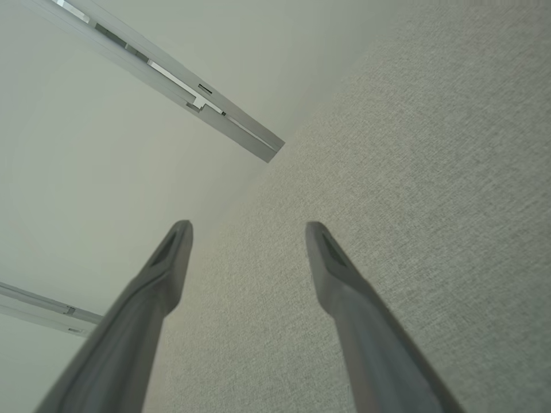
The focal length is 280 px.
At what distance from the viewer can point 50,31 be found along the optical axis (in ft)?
1.742

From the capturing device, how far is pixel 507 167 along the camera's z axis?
0.173 m

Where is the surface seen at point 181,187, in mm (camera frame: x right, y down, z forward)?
(-269, -55, 790)

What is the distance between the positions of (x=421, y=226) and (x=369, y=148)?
9.9 cm

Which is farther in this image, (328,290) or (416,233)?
(416,233)

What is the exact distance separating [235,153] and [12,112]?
0.563 metres

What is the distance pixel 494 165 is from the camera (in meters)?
0.179

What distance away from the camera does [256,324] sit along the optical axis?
0.878 feet

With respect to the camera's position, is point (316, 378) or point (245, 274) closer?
point (316, 378)

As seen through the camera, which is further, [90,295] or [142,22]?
[90,295]

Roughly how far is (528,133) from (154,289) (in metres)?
0.210

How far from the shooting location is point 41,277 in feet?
3.032

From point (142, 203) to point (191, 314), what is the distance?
0.527m

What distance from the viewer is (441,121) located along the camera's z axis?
0.222m

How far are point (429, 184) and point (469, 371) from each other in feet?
0.368

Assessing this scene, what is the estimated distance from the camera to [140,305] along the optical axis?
0.070m

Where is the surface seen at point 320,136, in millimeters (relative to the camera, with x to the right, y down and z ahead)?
(54, -86, 354)

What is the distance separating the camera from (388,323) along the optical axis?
7.1 cm

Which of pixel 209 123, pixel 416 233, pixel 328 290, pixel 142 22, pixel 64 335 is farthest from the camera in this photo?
pixel 64 335

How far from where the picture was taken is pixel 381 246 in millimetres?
209

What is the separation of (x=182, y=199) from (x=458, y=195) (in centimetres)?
73.7

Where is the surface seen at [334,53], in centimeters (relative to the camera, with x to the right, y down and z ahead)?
(12.9, -33.9, 64.1)

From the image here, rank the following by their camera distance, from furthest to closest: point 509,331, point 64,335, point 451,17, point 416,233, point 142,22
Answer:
point 64,335 > point 142,22 > point 451,17 > point 416,233 > point 509,331
